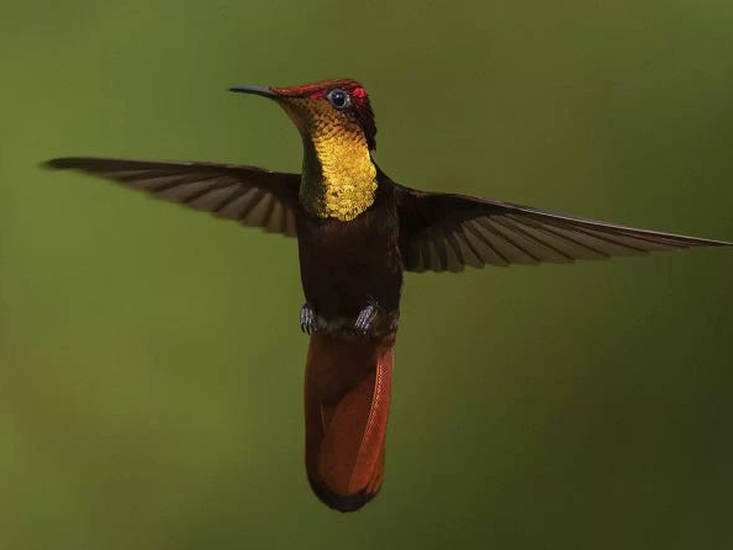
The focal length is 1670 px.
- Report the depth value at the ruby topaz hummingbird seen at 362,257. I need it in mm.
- 272 millimeters
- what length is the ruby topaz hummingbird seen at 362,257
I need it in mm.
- 116 millimeters
